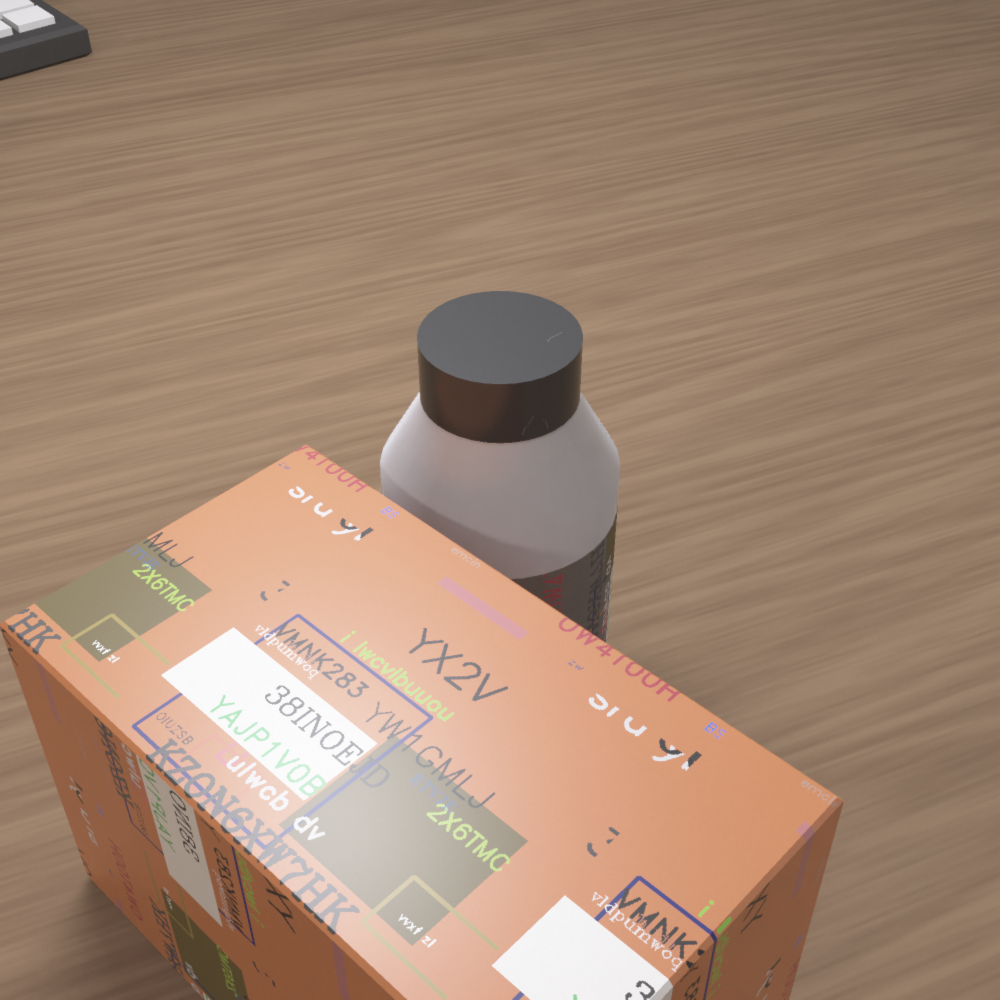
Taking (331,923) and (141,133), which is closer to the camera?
(331,923)

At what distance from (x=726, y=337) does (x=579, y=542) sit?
0.587ft

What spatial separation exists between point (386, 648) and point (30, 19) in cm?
45.0

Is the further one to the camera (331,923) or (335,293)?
(335,293)

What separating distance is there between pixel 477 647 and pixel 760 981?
6.7cm

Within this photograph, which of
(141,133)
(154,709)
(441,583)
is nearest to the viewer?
(154,709)

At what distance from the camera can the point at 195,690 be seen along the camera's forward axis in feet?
0.68

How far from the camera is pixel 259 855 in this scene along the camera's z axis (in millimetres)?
184

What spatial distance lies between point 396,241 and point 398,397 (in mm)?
89

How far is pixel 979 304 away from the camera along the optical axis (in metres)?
0.42

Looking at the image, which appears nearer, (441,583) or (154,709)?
(154,709)

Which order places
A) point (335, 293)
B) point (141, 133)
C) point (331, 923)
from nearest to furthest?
point (331, 923), point (335, 293), point (141, 133)

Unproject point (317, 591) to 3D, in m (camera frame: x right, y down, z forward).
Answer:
(-0.030, 0.015, 0.223)

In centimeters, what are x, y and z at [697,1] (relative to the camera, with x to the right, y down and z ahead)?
(9.2, -23.2, 62.0)

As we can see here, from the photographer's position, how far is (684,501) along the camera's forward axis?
0.35 metres

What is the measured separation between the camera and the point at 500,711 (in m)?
0.20

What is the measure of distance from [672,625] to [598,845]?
0.14 metres

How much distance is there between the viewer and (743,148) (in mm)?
507

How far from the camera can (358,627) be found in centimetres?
21.6

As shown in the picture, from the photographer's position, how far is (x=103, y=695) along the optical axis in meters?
0.21

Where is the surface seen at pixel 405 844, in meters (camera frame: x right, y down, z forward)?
(-0.013, 0.048, 0.185)

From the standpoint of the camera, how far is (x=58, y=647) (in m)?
0.21

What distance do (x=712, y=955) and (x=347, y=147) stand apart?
393 mm
